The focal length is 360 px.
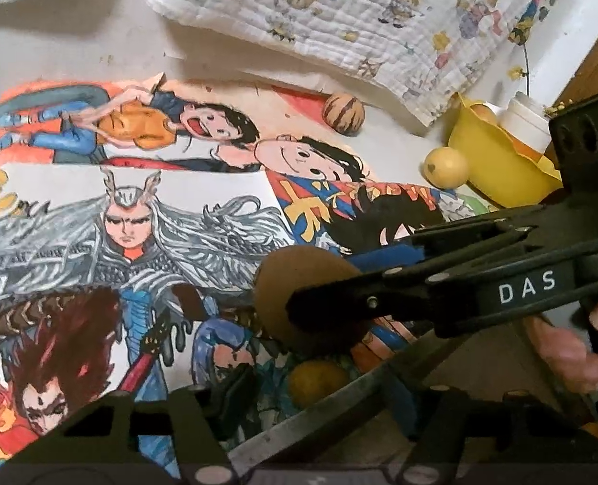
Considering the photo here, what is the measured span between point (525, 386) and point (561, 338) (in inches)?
4.66

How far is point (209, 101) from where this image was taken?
350 millimetres

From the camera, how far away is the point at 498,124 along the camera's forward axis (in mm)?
450

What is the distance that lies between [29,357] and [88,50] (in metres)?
0.30

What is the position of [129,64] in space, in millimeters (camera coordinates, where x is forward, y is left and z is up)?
(303, 174, 188)

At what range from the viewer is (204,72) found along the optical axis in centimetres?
33.9

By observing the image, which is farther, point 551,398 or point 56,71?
point 56,71

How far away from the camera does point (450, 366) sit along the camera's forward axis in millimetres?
206

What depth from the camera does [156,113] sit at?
30.3 centimetres

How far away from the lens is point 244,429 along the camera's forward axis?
5.59 inches

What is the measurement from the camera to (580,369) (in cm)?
12.8

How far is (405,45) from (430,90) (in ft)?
0.28

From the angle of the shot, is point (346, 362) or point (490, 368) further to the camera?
point (490, 368)

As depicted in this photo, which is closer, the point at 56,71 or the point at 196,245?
the point at 196,245

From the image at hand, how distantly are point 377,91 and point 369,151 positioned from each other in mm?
97

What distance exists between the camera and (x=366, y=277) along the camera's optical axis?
13.8 centimetres

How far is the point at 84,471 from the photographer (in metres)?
0.05

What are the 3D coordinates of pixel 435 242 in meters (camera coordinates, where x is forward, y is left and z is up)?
(0.196, -0.079, 0.001)

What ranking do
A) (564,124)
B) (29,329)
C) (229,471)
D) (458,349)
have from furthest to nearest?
(458,349), (564,124), (29,329), (229,471)

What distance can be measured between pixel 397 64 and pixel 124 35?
1.031ft

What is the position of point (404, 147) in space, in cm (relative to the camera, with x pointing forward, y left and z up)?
(47.7, -14.7, 13.8)

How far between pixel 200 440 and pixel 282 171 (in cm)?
26.3

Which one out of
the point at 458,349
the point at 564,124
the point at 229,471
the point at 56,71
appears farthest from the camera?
the point at 56,71
